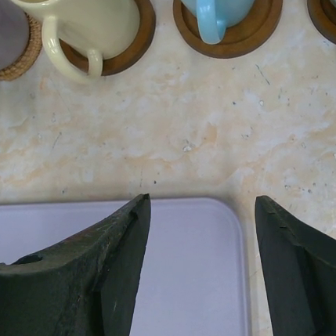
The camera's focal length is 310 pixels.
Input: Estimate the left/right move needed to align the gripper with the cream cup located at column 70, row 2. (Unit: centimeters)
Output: Left 10 centimeters.
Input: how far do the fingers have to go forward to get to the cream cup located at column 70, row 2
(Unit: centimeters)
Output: Approximately 16 centimeters.
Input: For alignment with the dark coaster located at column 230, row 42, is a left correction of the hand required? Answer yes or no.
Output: No.
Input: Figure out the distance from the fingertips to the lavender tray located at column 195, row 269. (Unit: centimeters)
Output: Approximately 16 centimeters.
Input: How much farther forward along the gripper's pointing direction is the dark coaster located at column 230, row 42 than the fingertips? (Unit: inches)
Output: Approximately 8 inches.
